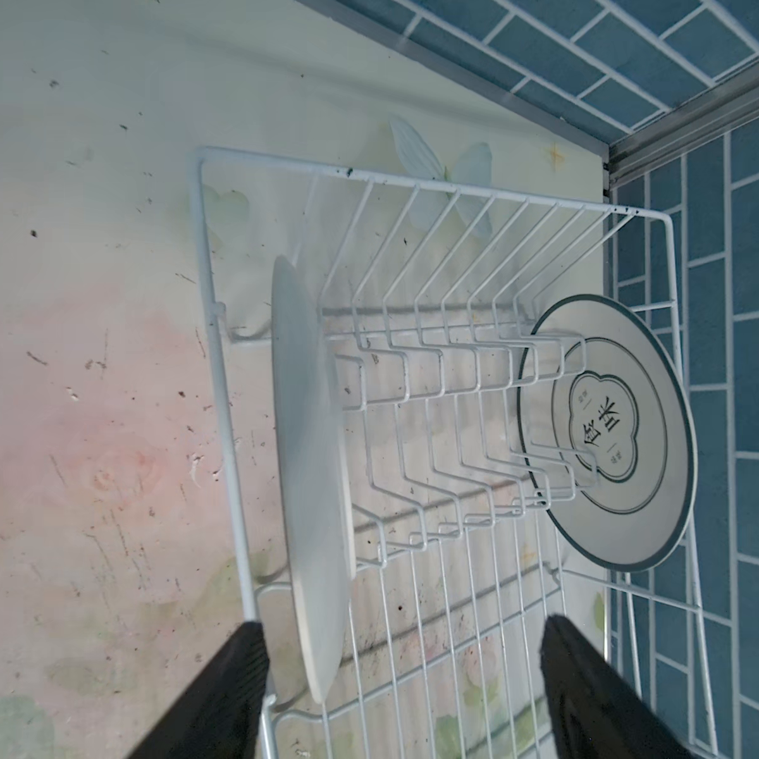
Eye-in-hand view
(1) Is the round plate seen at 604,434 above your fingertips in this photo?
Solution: Yes.
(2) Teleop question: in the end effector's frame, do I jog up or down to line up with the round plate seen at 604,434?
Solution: For pointing at the round plate seen at 604,434, the required vertical shift in gripper coordinates is down.
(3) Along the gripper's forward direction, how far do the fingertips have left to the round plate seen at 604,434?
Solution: Projected onto the approach axis, the distance from the fingertips to the round plate seen at 604,434 comes to 20.1 cm.
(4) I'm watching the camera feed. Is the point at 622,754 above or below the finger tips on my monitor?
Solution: The point at 622,754 appears below the finger tips in the photo.
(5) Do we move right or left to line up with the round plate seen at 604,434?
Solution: Relative to the gripper, the round plate seen at 604,434 is on the right.
